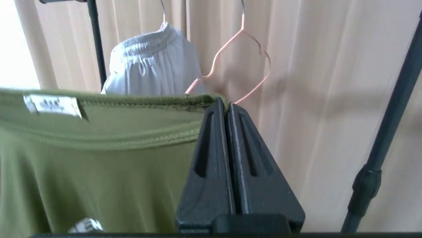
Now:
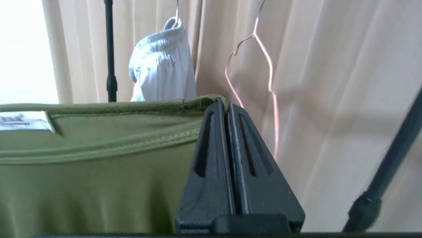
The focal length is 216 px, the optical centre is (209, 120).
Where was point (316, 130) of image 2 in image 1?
[311, 113]
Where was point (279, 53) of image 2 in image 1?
[267, 46]
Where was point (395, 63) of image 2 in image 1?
[377, 40]
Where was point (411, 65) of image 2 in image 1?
[391, 40]
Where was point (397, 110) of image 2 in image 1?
[384, 85]
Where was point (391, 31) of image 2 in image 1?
[369, 11]
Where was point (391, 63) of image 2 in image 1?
[373, 41]
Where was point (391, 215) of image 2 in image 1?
[390, 183]
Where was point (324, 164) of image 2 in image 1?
[322, 145]
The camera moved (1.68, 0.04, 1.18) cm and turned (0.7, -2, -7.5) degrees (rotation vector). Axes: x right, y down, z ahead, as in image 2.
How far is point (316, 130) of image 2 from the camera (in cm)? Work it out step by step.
In image 1: (311, 113)
Lens distortion: small
With the camera's turn undone = (311, 113) rotated by (-0.7, 2, 7.5) degrees = (320, 130)
Disparity in x = 320 - 316 = 4 px, too small to triangulate
Depth: about 57.7 cm
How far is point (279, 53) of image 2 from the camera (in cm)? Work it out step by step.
In image 1: (267, 46)
Lens distortion: small
With the camera's turn undone = (267, 46) rotated by (-0.7, 2, 7.5) degrees = (284, 57)
Disparity in x = 284 - 279 = 5 px, too small to triangulate
Depth: about 56.7 cm
